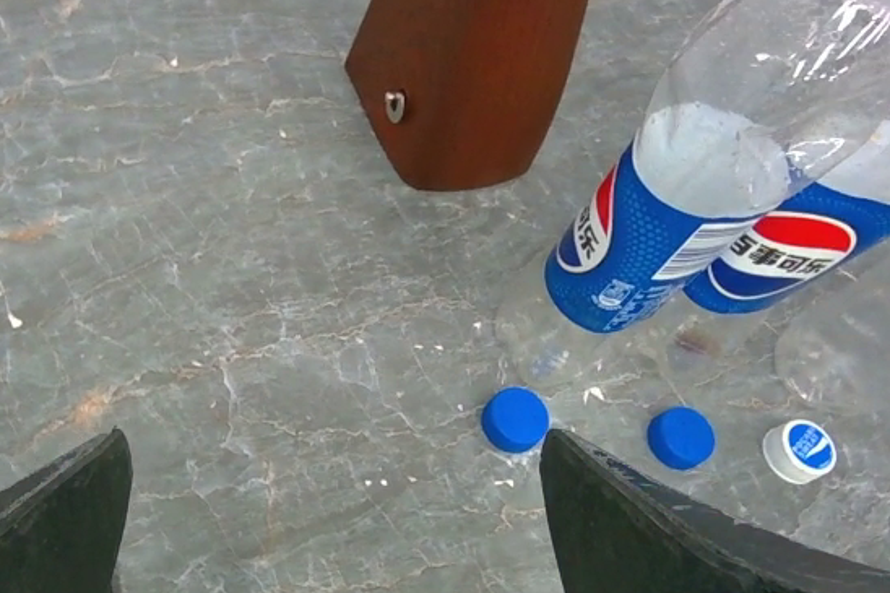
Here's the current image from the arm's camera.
### Which direction should the white cap at <801, 450> be pushed, toward the camera or away from the camera, so it ends up the same distance from the lens as the bottle at <786, 75>?
Options: away from the camera | toward the camera
toward the camera

### Which direction should the white cap at <801, 450> be pushed, toward the camera or away from the camera, so it ends up the same distance from the lens as the bottle at <786, 75>?
Options: toward the camera | away from the camera
toward the camera

### Panning which way, left or right, would bring the bottle at <786, 75> through the centre of the view before it exits?
Options: right | left
right

### If you index the photo as a matrix with rows counted from the top, does the white cap at <801, 450> sit in an earlier row than the bottle at <786, 75>?
Options: yes | no
no

### Which side should I shove the bottle at <786, 75> from, left or right, so it slides out of the frame across the more distant side edge?
Options: left | right
right

